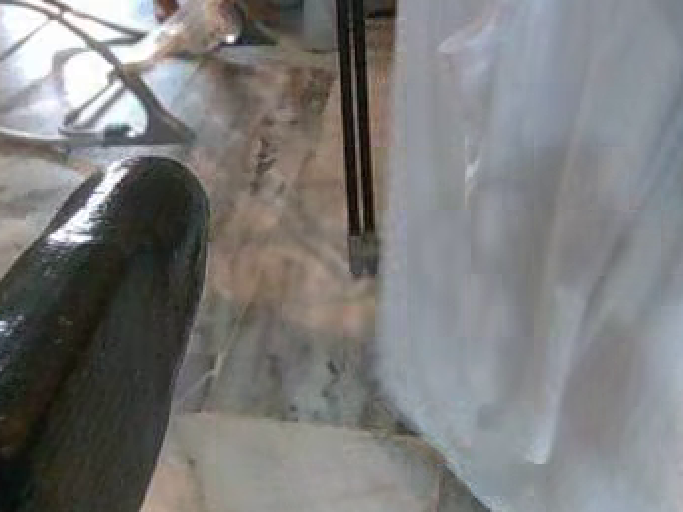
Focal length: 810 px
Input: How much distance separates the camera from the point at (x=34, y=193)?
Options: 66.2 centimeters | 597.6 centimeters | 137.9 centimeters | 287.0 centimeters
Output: 137.9 centimeters
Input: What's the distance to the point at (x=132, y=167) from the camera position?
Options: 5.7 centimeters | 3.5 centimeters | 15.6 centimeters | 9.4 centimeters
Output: 9.4 centimeters
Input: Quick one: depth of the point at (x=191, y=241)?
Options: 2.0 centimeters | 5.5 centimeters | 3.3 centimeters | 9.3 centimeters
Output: 9.3 centimeters
